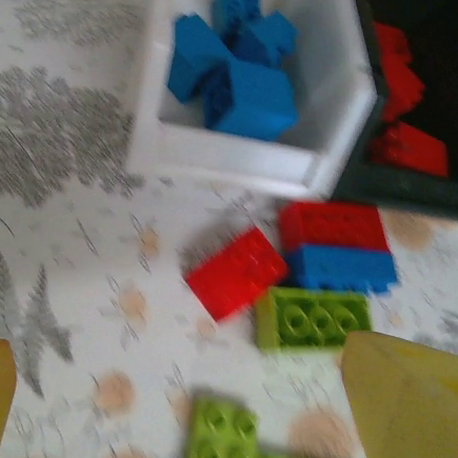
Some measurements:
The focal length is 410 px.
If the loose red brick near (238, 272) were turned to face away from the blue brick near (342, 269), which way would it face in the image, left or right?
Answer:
left
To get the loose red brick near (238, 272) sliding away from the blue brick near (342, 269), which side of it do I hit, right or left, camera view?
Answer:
right
